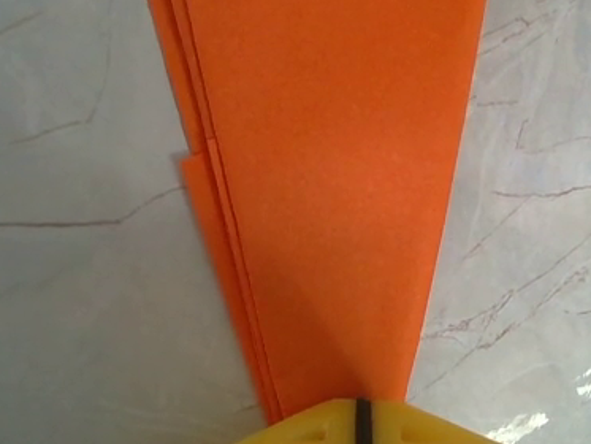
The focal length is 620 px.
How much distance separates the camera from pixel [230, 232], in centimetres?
about 8.0 cm

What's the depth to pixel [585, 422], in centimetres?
about 11.9 cm

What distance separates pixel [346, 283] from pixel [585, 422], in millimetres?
about 67 mm

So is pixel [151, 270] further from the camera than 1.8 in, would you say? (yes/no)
yes

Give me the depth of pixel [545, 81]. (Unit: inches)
about 3.8 in

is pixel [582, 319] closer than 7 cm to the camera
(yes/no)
no

